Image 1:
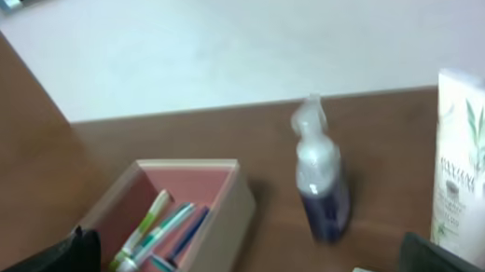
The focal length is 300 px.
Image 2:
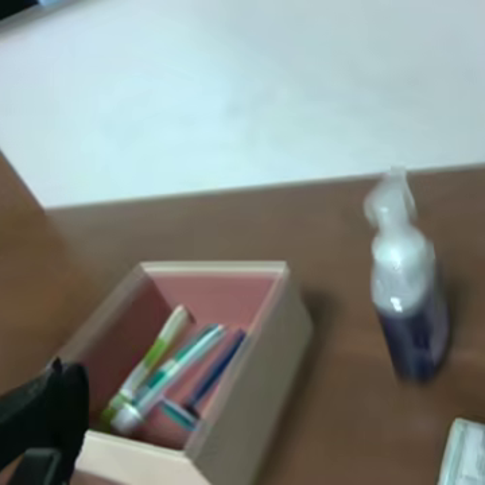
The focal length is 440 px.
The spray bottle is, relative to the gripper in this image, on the right.
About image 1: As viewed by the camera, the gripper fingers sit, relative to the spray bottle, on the left.
